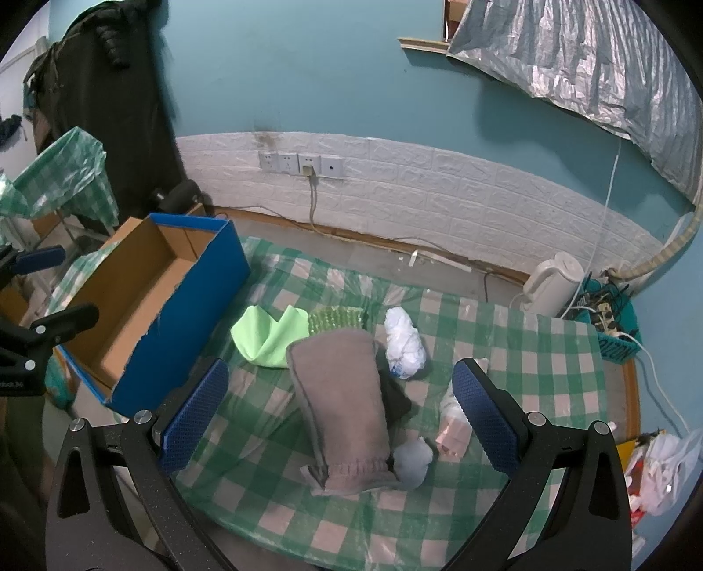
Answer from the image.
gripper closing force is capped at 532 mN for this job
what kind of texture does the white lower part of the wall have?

it has a raised brick-like texture.

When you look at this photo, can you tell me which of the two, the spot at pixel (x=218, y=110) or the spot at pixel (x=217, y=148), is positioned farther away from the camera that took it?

The spot at pixel (x=217, y=148)

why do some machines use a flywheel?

a flywheel stores spinning energy and helps keep the speed steady.

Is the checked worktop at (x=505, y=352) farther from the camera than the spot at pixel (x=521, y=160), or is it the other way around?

The spot at pixel (x=521, y=160)

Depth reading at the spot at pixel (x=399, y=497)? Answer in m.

0.228 m

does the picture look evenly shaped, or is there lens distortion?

it has a wide-angle look, with curved lines and dark corners.

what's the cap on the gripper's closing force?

the closing force is capped at 532 mN.

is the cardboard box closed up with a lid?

no, it's open

